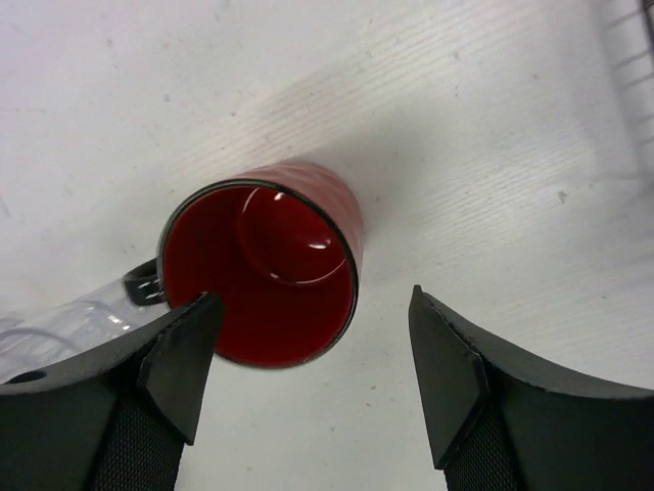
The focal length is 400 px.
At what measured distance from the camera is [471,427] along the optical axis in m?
0.10

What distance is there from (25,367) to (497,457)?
35.5 cm

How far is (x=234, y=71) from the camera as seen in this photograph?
0.22 meters

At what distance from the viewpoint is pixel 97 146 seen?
0.25 m

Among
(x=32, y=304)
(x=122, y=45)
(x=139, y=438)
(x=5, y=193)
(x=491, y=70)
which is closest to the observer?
(x=139, y=438)

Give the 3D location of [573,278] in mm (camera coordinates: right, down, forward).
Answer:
(141, 18, 231)

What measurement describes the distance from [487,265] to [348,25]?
15.5cm

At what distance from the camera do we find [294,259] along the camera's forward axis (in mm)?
254

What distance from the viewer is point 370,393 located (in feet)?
0.93

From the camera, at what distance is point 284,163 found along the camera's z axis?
23.1 centimetres

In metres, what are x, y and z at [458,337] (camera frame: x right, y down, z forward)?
(0.035, 0.025, 0.111)

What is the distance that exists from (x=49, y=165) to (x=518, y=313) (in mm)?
318

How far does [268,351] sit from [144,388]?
100mm

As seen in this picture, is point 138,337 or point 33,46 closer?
point 138,337

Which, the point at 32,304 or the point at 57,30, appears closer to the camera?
the point at 57,30

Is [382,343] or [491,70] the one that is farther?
[382,343]

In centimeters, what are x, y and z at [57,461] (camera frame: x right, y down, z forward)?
(-4.7, 3.6, 6.7)

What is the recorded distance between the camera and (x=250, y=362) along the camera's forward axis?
0.18 meters

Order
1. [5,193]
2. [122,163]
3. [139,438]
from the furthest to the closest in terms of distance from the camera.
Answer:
[5,193] > [122,163] > [139,438]

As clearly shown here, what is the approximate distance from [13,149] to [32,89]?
45mm

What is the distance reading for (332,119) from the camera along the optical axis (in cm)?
22.3

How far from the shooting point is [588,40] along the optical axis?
19.1 centimetres

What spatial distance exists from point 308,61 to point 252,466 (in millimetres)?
309
